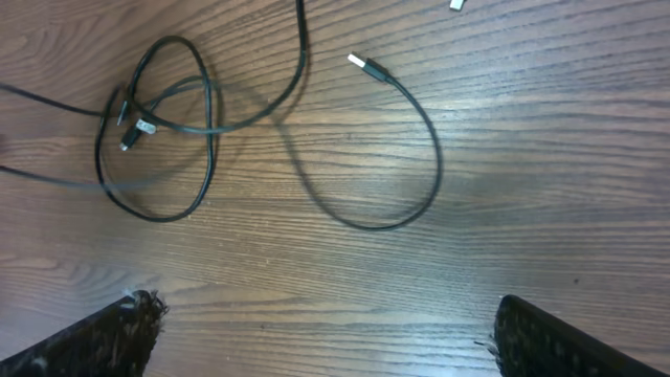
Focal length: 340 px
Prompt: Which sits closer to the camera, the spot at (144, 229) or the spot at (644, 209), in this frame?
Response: spot at (644, 209)

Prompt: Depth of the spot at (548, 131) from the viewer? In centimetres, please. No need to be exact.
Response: 22

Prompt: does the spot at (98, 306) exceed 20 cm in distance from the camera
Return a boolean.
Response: True

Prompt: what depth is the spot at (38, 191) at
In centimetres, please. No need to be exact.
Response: 44

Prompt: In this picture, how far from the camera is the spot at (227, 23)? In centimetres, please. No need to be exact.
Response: 30

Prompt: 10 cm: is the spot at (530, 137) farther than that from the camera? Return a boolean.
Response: True

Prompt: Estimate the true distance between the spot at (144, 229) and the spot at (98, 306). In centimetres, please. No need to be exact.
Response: 15

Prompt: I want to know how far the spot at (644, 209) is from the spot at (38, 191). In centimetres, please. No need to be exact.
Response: 62

